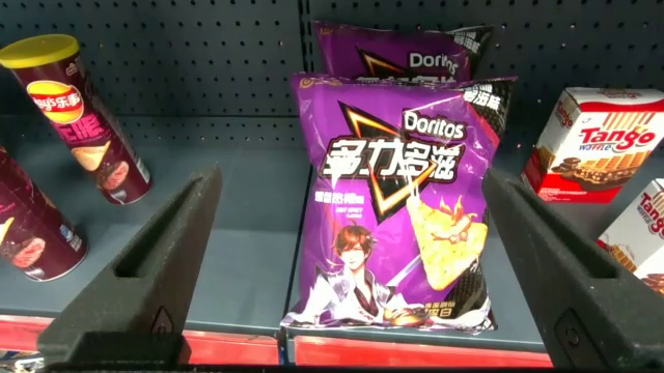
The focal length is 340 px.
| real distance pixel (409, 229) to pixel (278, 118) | 29.4 cm |
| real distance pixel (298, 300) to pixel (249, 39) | 32.2 cm |
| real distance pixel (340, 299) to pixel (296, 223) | 15.6 cm |
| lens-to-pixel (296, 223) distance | 44.0 cm |
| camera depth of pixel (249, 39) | 43.1 cm |
